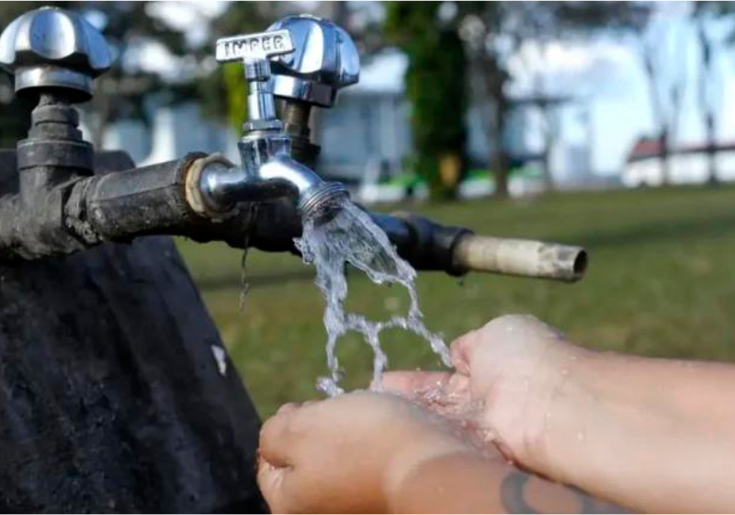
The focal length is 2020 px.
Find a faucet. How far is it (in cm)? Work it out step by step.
Location: (265, 140)
Opposite edges: (248, 35), (272, 199)
Size in the image = √((272 - 248)² + (199 - 35)²) = 166 px
Actual size ≈ 8.3 cm
Distance from the camera = focal length · actual size / size in the image = 2020 · 8.3 / 166 = 101.0 cm
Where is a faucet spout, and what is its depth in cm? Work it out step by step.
Location: (269, 186)
Opposite edges: (199, 180), (346, 191)
Size in the image = √((346 - 199)² + (191 - 180)²) = 147 px
Actual size ≈ 7.4 cm
Distance from the camera = focal length · actual size / size in the image = 2020 · 7.4 / 147 = 101.7 cm
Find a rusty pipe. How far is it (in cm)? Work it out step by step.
Location: (520, 257)
Opposite edges: (452, 251), (586, 264)
Size in the image = √((586 - 452)² + (264 - 251)²) = 135 px
Actual size ≈ 8.7 cm
Distance from the camera = focal length · actual size / size in the image = 2020 · 8.7 / 135 = 130.2 cm
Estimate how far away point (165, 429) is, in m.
1.23
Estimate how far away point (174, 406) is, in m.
1.25
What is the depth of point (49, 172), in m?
1.15
